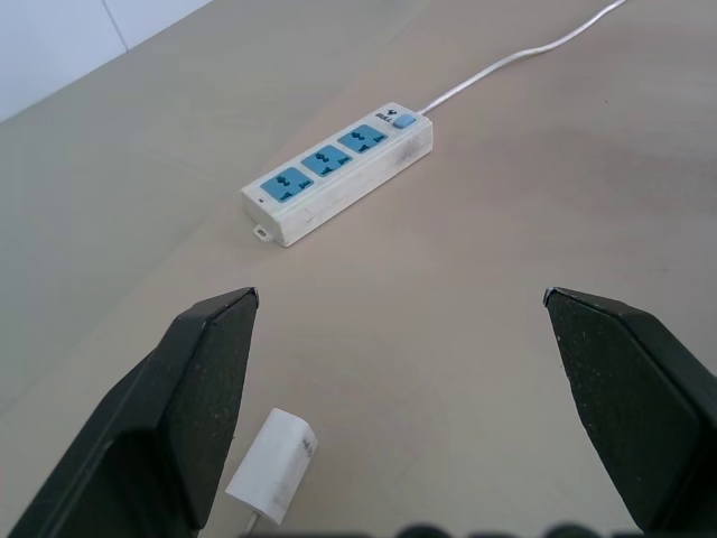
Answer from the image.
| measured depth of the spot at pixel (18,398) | 292 mm |
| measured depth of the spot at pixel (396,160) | 381 mm |
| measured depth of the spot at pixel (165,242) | 371 mm |
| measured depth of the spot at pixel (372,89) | 486 mm |
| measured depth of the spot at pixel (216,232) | 370 mm |
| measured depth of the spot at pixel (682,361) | 67 mm |
